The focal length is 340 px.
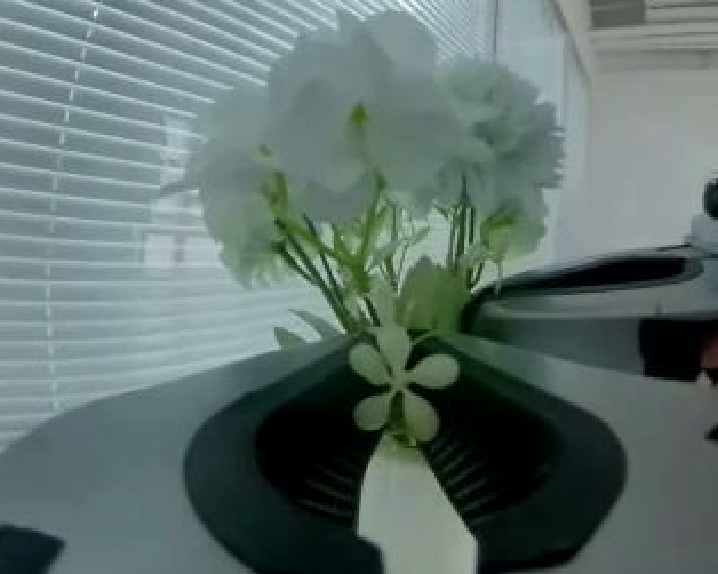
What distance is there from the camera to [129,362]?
1.292 ft

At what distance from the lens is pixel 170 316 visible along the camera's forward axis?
0.42 meters

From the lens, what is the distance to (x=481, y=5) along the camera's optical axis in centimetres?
70.6

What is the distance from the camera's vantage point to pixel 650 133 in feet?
7.04

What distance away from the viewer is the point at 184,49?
31.8 cm

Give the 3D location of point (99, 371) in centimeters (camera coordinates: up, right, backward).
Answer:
(-11.3, -29.5, -36.9)

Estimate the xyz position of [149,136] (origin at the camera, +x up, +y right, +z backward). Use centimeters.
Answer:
(15.3, -23.9, -33.3)

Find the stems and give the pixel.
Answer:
[380,280]

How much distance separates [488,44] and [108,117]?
95.6cm

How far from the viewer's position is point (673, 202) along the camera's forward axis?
2.13 metres

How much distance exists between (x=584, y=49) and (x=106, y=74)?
9.716ft

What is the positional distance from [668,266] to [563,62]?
6.814ft

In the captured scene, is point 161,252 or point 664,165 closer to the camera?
point 161,252

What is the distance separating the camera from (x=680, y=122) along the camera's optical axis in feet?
6.42

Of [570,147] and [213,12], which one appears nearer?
[213,12]

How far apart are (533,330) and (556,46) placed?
77.50 inches

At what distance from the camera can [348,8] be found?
44.4 cm

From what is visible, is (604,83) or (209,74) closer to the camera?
(209,74)
